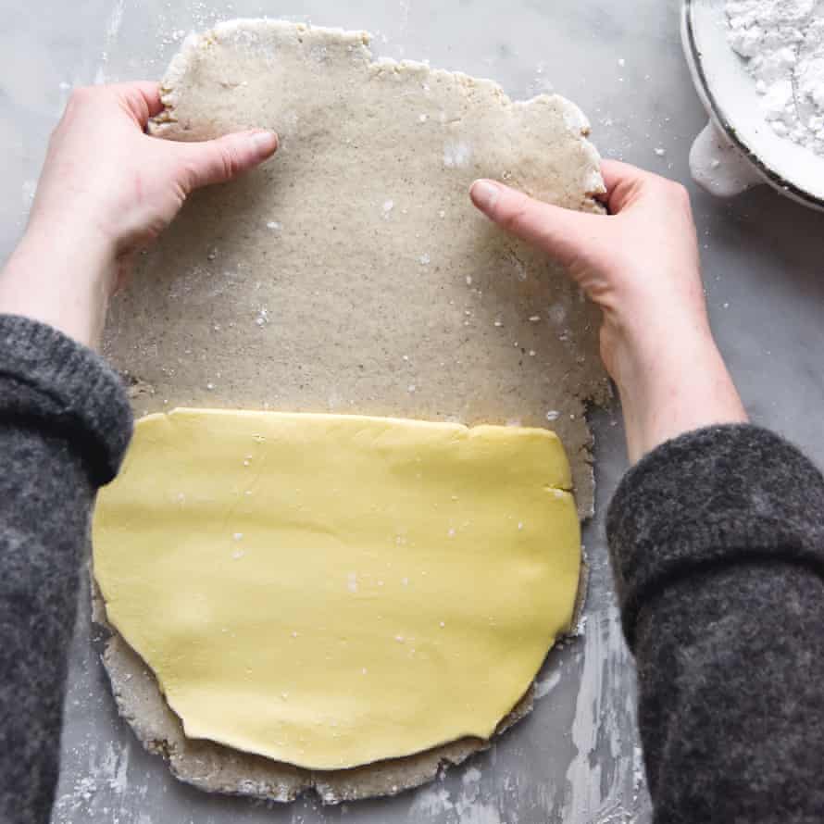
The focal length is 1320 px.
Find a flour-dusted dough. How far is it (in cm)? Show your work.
Position in the image: (355, 288)
Opposite edges: (261, 793), (394, 66)
Span in pixels = sqrt((394 - 261)**2 + (793 - 66)**2) = 739 px
True span ~ 39.9 cm
Depth = focal length * true span / span in pixels = 1320 * 39.9 / 739 = 71.3 cm
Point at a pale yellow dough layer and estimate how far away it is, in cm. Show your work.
Position in the image: (338, 576)
Opposite edges: (97, 568), (575, 583)
Span in pixels = sqrt((575 - 97)**2 + (583 - 568)**2) = 478 px
True span ~ 25.4 cm
Depth = focal length * true span / span in pixels = 1320 * 25.4 / 478 = 70.1 cm
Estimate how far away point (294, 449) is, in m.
0.700
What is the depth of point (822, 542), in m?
0.570
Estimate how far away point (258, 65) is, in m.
0.702
